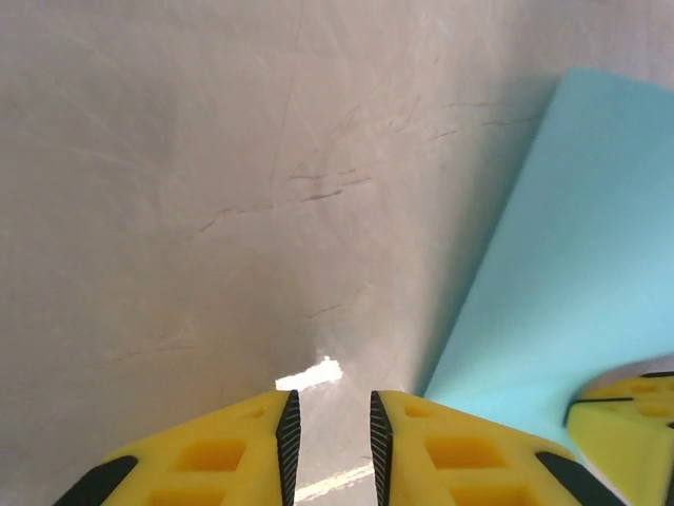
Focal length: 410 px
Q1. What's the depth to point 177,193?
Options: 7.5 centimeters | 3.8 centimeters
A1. 7.5 centimeters

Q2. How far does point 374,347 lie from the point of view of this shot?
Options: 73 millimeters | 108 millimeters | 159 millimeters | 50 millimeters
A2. 108 millimeters

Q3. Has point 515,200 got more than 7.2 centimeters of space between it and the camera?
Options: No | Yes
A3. Yes

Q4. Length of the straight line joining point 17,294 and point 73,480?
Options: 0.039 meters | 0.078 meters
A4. 0.039 meters

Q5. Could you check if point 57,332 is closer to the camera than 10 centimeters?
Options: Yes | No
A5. Yes

